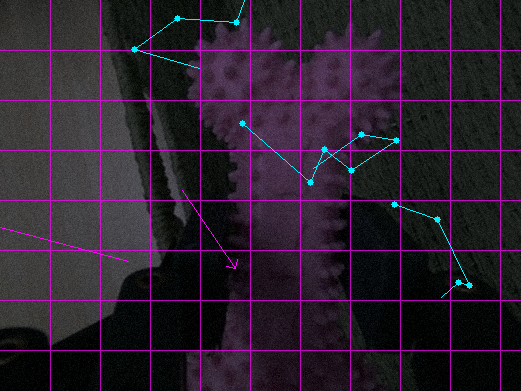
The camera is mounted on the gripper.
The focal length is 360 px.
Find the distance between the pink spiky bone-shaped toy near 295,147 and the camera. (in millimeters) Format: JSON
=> {"result_mm": 77}
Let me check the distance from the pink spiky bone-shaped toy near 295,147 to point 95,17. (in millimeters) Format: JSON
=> {"result_mm": 324}
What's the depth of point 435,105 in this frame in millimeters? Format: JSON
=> {"result_mm": 247}
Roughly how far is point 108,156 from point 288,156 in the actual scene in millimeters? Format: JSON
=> {"result_mm": 251}
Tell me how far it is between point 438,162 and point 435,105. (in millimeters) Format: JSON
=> {"result_mm": 40}
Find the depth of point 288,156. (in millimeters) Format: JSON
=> {"result_mm": 77}
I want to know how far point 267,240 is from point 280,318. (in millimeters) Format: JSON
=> {"result_mm": 16}
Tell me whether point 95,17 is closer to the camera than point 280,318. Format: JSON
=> {"result": false}
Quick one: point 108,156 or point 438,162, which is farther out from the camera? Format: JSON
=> {"result": "point 108,156"}
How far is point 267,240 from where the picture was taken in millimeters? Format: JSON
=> {"result_mm": 77}
